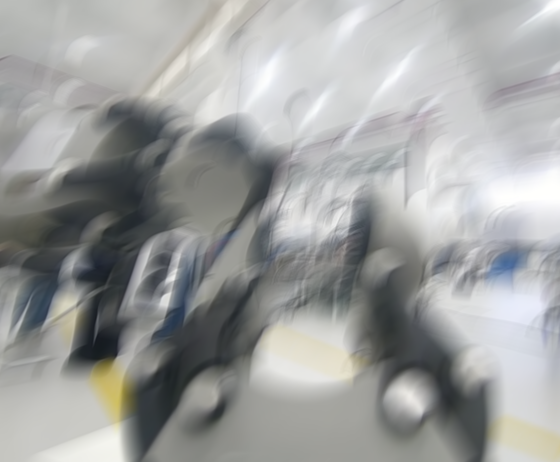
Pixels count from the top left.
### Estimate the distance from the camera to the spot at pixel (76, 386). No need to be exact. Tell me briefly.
2.0 m.

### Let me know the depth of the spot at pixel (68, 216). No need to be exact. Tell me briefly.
Maybe 0.1 m.

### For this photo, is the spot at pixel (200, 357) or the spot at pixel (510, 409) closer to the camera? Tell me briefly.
The nearer one is the spot at pixel (200, 357).

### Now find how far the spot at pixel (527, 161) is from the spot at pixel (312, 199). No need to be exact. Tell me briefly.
5.2 m

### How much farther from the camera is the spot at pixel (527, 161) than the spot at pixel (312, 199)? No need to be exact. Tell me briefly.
That's about 0.9 m.

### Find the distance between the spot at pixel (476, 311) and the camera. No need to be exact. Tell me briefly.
Around 4.0 m.

